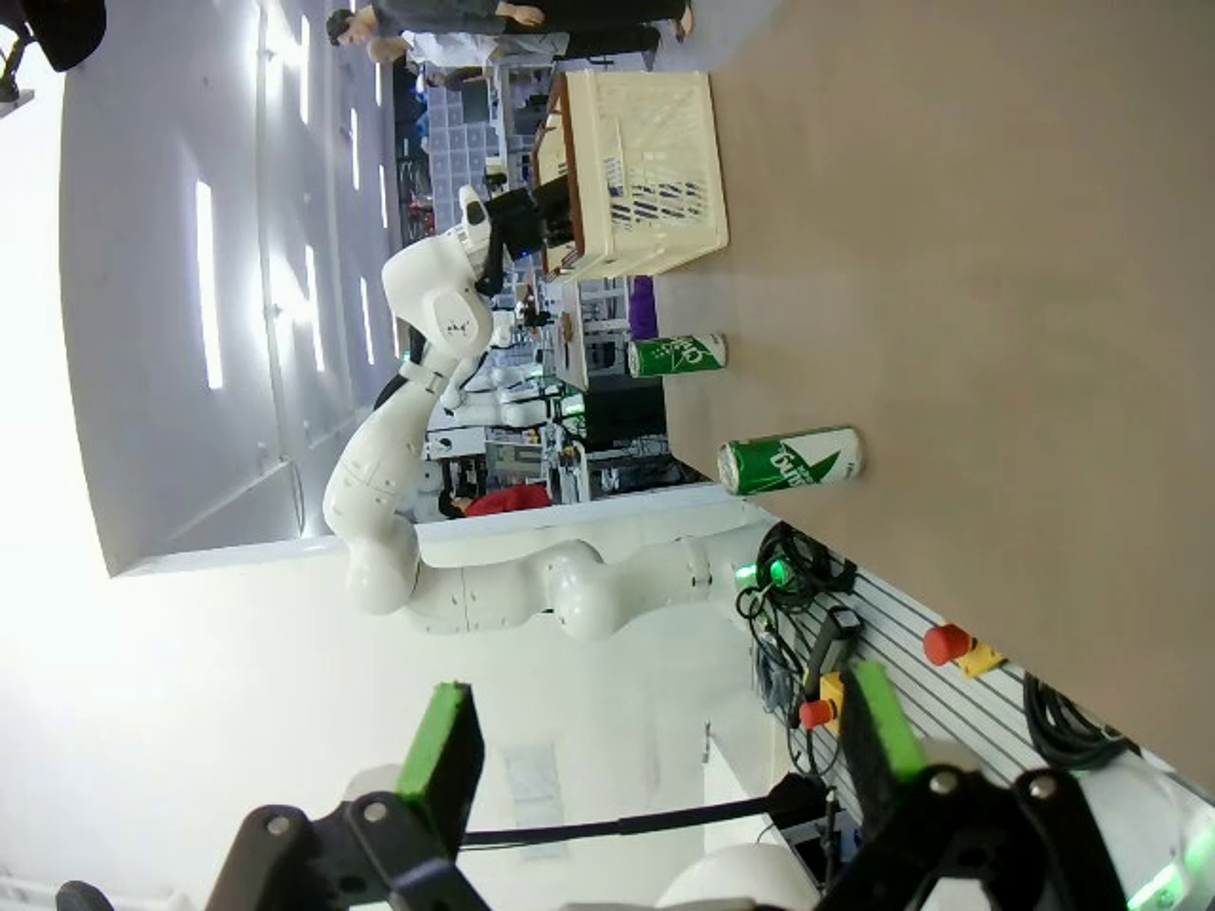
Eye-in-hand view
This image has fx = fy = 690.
Along the camera's viewing axis, the cans is 61.6 cm out.
Side to side, the width of the cans is about 4.9 cm.
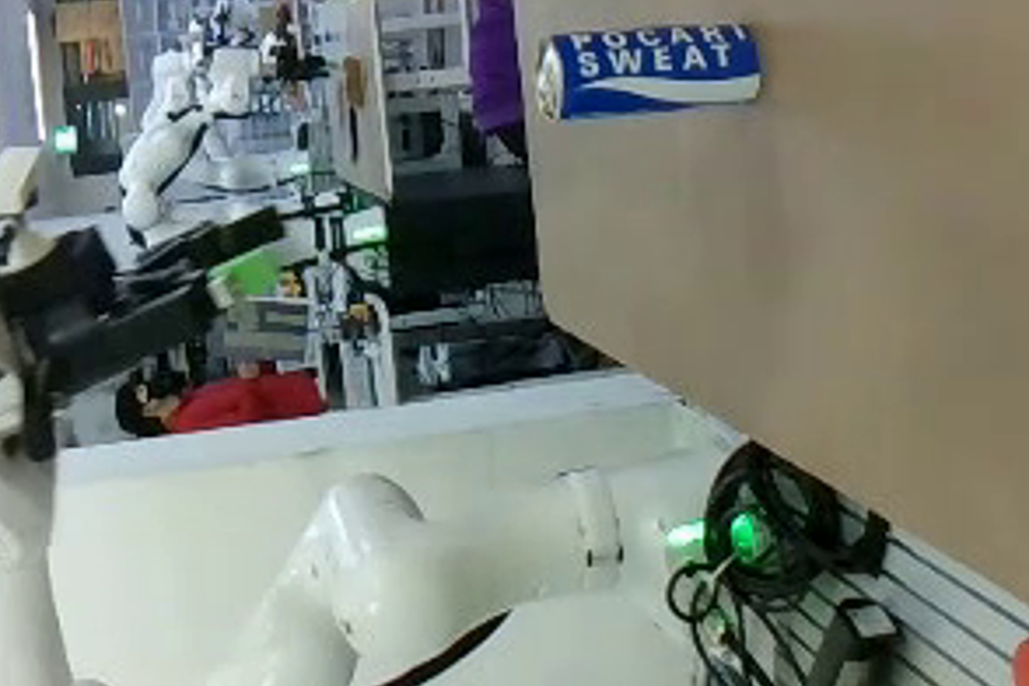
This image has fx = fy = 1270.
Along the camera's viewing axis, the can is 72.1 cm out.
Side to side, the width of the can is about 5.0 cm.
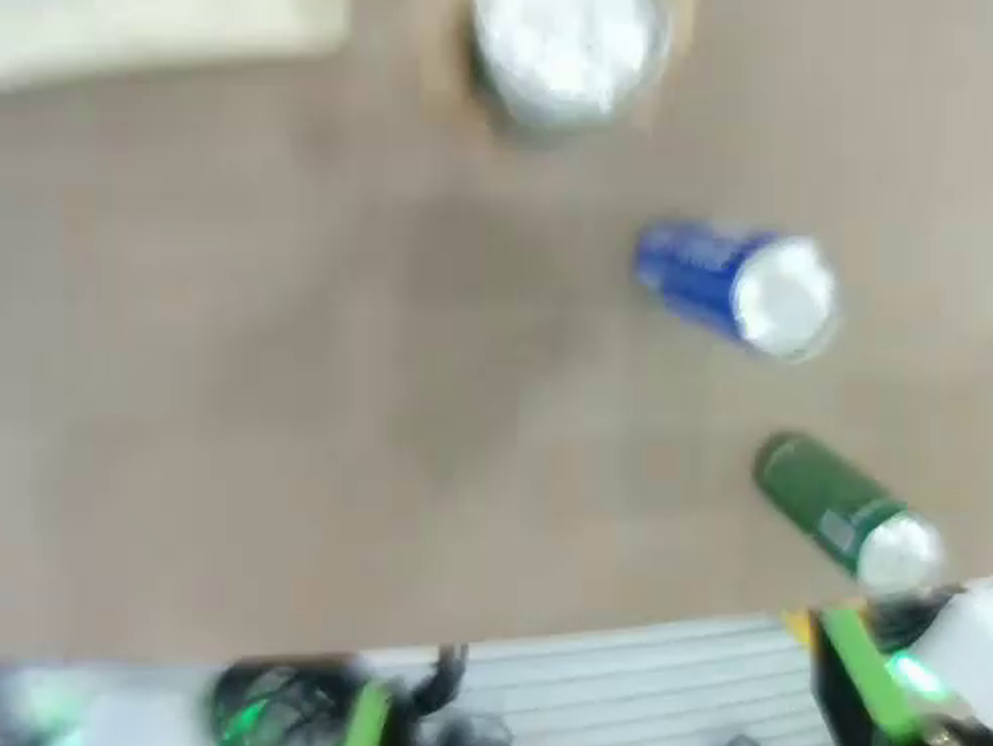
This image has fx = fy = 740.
Along the camera's viewing axis, the blue can located at <736, 291> is 28.9 cm out.
Side to side, the width of the blue can located at <736, 291> is about 4.5 cm.
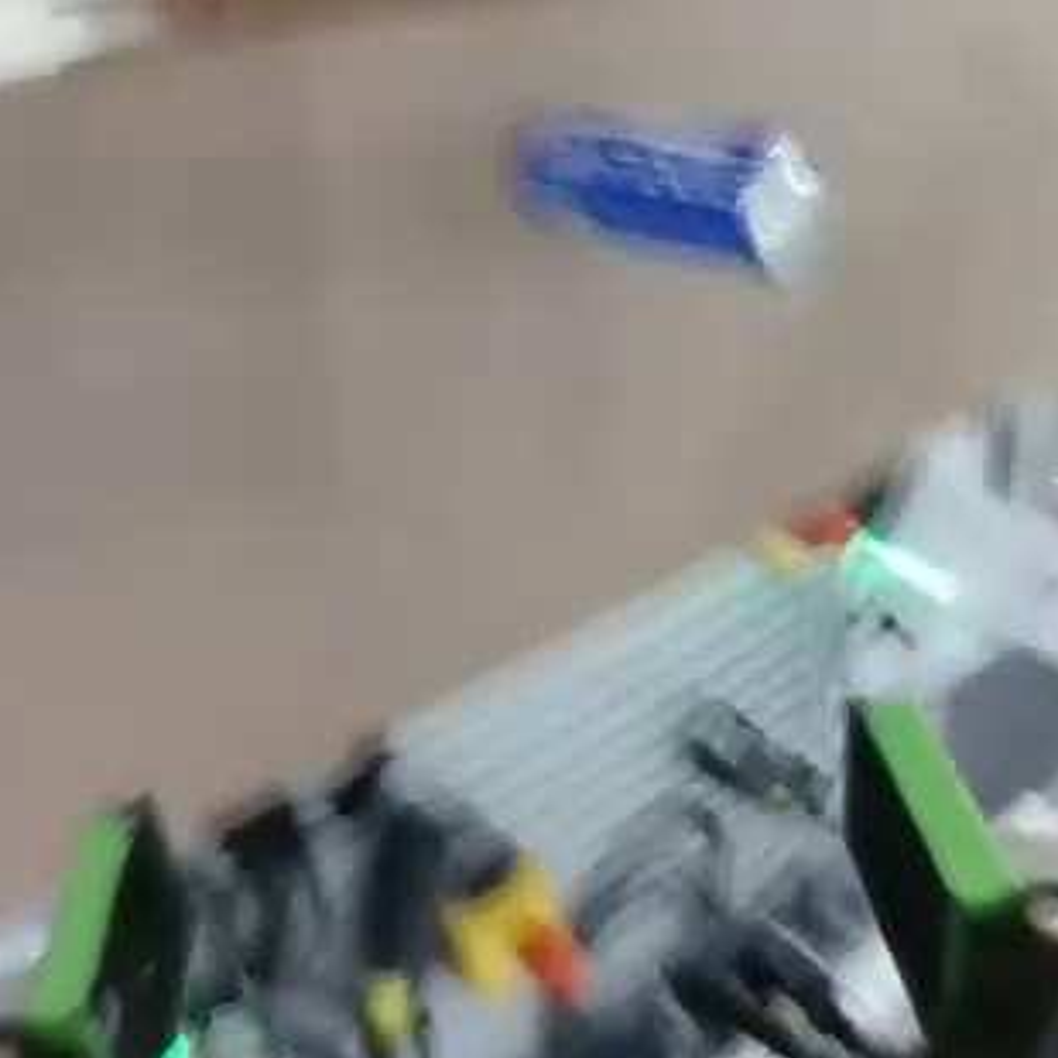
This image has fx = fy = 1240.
Along the camera's viewing axis, the blue can is 45.9 cm out.
